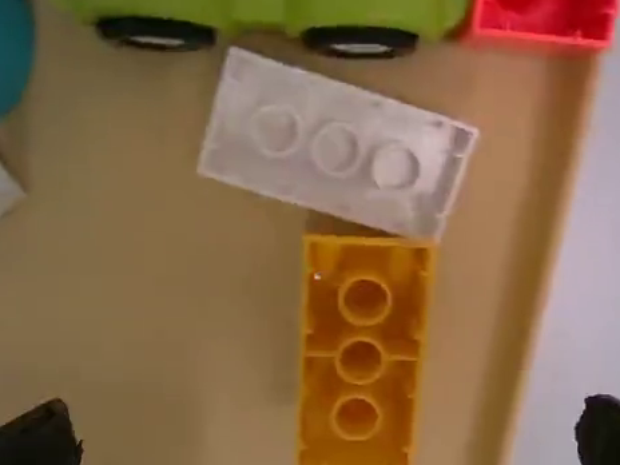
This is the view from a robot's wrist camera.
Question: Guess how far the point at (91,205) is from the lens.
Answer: about 15.1 centimetres

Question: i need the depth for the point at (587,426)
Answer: about 9.1 centimetres

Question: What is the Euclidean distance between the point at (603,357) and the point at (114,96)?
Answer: about 16.4 centimetres

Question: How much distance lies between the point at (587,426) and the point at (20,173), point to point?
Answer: about 15.3 centimetres

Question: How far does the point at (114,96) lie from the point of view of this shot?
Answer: about 14.4 centimetres

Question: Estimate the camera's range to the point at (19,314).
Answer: about 15.8 centimetres

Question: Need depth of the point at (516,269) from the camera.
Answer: about 15.0 centimetres

